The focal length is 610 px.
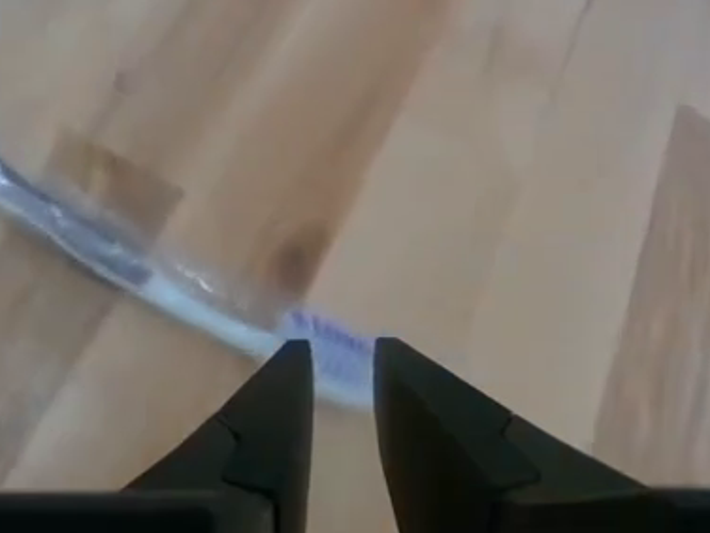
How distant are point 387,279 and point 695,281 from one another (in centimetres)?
10.0

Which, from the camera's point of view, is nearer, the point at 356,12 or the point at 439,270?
the point at 439,270

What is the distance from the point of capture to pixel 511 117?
0.204 meters

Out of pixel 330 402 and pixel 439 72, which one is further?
pixel 439 72

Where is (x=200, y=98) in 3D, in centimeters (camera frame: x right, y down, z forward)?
(-4.7, -5.1, 17.9)

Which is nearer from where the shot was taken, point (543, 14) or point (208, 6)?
point (208, 6)

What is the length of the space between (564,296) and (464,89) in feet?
0.242

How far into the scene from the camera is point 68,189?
160mm

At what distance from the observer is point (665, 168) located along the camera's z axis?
21.2cm

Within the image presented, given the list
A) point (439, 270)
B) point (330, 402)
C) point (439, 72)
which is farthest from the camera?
point (439, 72)

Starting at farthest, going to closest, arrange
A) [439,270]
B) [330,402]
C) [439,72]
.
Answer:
[439,72] > [439,270] > [330,402]

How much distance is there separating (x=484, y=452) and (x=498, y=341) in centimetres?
11.3

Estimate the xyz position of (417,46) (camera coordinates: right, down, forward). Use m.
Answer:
(0.020, -0.074, 0.205)

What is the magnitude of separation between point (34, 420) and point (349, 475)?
7.8 centimetres

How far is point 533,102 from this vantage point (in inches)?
8.21

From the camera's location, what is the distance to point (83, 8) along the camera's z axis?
18.0 cm

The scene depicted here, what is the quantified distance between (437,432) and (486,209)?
4.94 inches

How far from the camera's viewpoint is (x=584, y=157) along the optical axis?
0.676 feet

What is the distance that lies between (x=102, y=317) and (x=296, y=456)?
10.3cm

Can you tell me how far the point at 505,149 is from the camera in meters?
0.199

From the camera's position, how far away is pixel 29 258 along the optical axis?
0.498 feet

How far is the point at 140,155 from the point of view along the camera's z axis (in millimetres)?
169

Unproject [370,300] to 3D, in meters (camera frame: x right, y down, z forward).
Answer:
(0.004, 0.009, 0.171)
